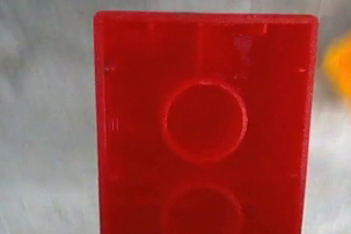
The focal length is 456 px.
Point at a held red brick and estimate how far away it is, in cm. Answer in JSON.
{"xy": [205, 205], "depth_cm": 6.9}
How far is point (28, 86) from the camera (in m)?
0.190
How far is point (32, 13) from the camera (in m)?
0.191
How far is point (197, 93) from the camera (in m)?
0.067
